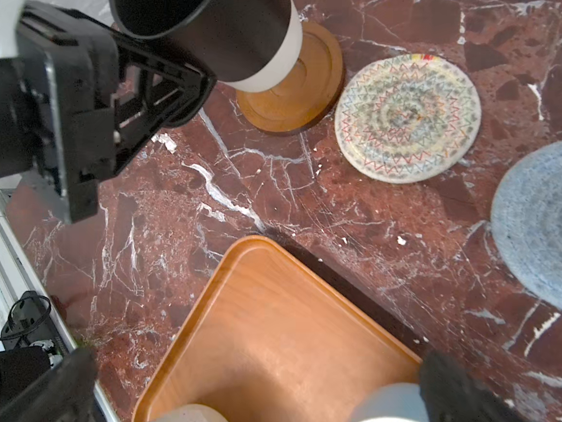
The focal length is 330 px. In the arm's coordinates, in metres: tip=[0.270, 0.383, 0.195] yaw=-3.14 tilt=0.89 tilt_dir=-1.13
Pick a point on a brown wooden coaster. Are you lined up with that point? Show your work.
Brown wooden coaster: pixel (282, 110)
Going straight down, the gripper lands at: (358, 317)
Gap right in the picture ~ -0.053 m
Gap up in the picture ~ 0.171 m
Picture right, in the arm's axes = (cos(yaw), sin(yaw)) = (cos(-3.14), sin(-3.14)) = (-1.000, -0.002)
Picture up, in the arm's axes = (-sin(yaw), cos(yaw)) = (0.002, -1.000)
Move = gap right * picture right + gap up * picture up = -0.053 * (-1.000, -0.002) + 0.171 * (0.002, -1.000) = (0.053, -0.171) m
Target = tip + move = (0.270, 0.383) + (0.053, -0.171) = (0.323, 0.212) m
Length of the move = sqrt(0.053**2 + (-0.171)**2) = 0.179 m
Lined up (within 0.02 m)? 0.179 >= 0.02, so no
